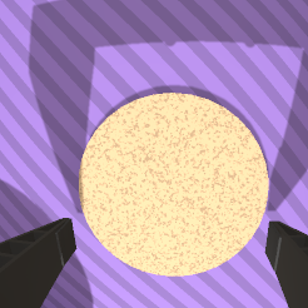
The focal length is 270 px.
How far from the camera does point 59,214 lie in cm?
14.7

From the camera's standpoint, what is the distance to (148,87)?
5.17 inches

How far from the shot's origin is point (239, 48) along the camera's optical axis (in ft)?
0.40

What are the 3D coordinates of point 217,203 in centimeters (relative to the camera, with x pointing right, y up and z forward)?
(3.2, -2.5, 13.2)

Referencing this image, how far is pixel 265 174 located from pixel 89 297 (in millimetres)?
131

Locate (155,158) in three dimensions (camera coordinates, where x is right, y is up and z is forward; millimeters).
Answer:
(1, -2, 132)

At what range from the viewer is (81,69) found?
0.438 ft

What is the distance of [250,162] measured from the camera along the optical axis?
0.417 ft

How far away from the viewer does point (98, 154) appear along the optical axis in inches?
5.32

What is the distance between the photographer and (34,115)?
140 mm

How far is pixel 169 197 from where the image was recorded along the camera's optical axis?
0.441 feet

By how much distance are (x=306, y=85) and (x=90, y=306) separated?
184 mm
